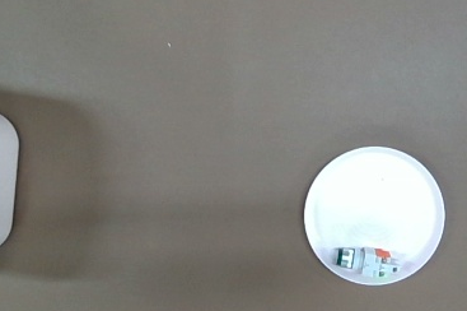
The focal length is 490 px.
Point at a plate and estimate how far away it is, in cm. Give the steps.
Location: (376, 198)
Opposite edges: (304, 216), (444, 216)
Apparent size = 444 - 304 = 140 px
Physical size: about 18.6 cm
Depth = focal length * physical size / apparent size = 490 * 18.6 / 140 = 65.1 cm
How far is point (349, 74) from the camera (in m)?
0.655
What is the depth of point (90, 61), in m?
0.668
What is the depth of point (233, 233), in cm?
68.0
